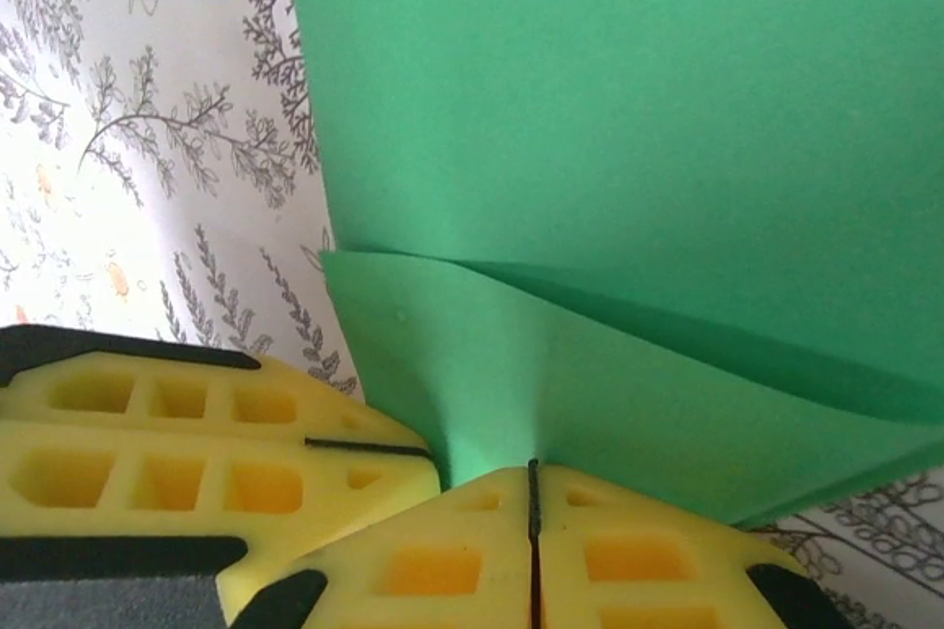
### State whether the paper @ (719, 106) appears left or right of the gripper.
right

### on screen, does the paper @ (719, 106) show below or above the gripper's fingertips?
above

